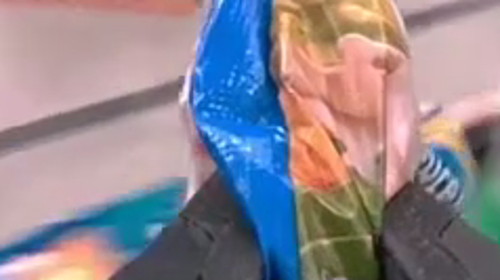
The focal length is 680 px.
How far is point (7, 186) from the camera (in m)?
1.572
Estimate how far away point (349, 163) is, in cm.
7.6
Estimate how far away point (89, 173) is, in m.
1.576
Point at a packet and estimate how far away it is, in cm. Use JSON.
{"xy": [297, 89], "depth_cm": 8.2}
